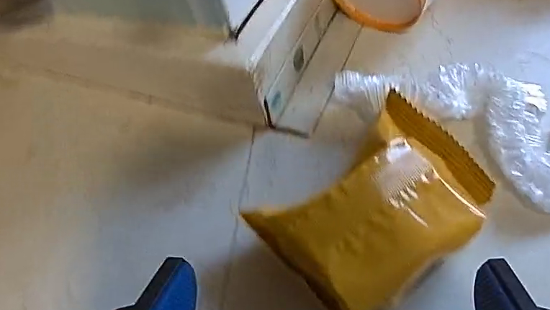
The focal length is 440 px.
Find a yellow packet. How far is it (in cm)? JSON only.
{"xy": [368, 231], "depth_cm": 13.9}
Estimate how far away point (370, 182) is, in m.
0.145
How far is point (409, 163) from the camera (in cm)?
15.0
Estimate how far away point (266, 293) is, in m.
0.160
